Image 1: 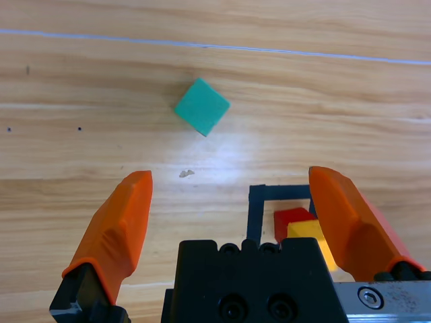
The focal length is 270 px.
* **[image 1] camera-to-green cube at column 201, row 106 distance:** 25 centimetres
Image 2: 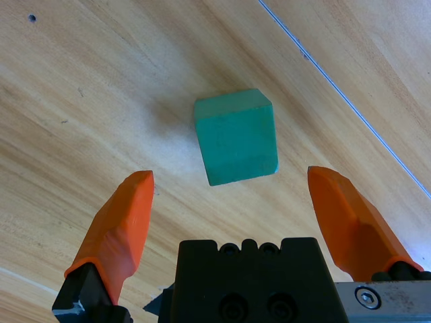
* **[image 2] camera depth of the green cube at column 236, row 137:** 14 centimetres
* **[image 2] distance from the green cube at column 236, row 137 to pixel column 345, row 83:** 9 centimetres
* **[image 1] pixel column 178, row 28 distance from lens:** 27 centimetres
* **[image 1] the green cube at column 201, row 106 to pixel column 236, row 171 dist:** 10 centimetres
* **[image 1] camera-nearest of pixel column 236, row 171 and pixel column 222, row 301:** Pixel column 222, row 301
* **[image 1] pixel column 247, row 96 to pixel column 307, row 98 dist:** 7 centimetres
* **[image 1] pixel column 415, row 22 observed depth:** 30 centimetres
